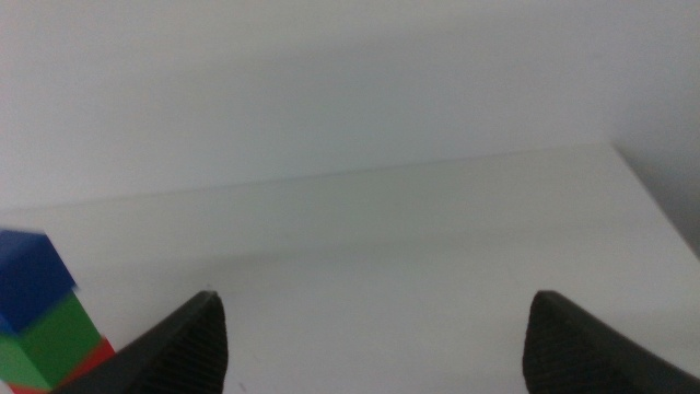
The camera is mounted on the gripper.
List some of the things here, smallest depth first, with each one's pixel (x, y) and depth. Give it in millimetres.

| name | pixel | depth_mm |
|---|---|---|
| blue block | [34, 278] | 330 |
| green block | [43, 355] | 341 |

